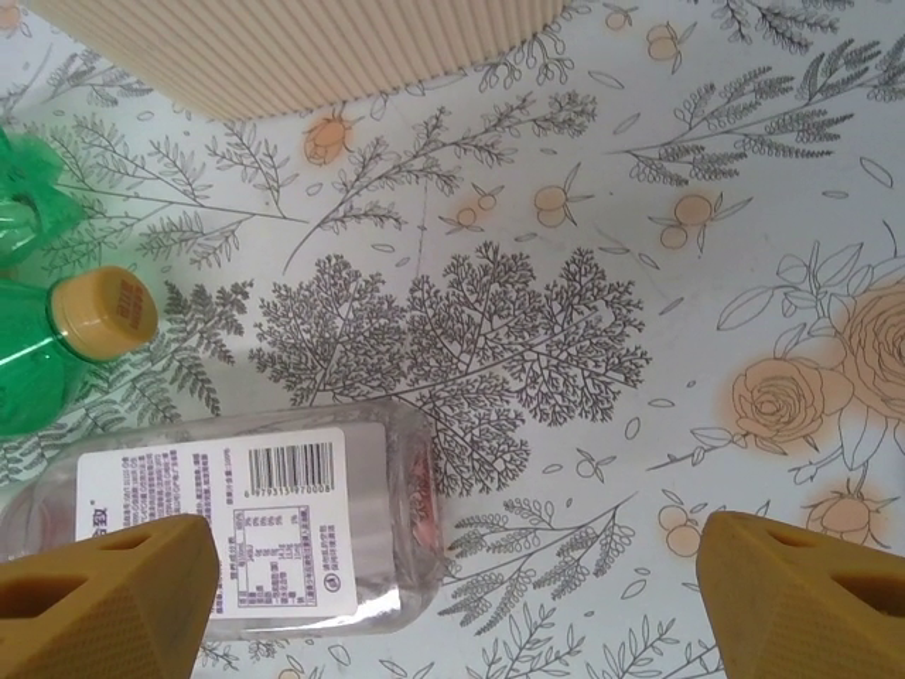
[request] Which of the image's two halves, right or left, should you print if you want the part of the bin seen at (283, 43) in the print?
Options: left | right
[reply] left
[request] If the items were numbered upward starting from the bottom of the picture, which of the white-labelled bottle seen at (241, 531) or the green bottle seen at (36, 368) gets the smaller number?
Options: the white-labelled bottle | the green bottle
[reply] the white-labelled bottle
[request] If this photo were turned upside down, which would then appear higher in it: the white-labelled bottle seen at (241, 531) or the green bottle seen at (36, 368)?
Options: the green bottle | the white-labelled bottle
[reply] the white-labelled bottle
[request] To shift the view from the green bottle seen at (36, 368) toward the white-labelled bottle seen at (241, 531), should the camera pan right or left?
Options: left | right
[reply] right
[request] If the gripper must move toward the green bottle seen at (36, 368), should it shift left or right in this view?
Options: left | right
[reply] left
